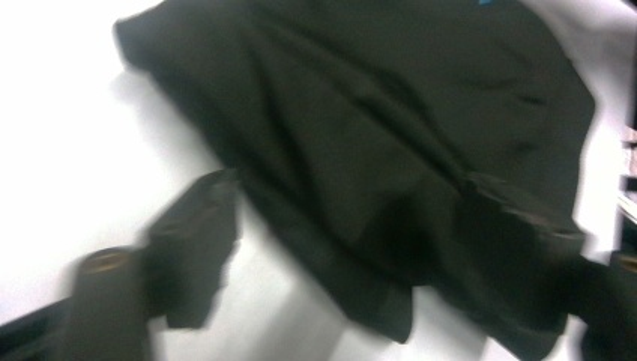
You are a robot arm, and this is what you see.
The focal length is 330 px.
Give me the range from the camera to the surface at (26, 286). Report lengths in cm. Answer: 10
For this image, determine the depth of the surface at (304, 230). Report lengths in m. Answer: 0.11
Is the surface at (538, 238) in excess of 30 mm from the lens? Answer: Yes
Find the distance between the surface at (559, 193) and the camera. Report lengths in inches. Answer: 7
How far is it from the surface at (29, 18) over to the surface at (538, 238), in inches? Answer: 8
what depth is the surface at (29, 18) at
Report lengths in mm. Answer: 145
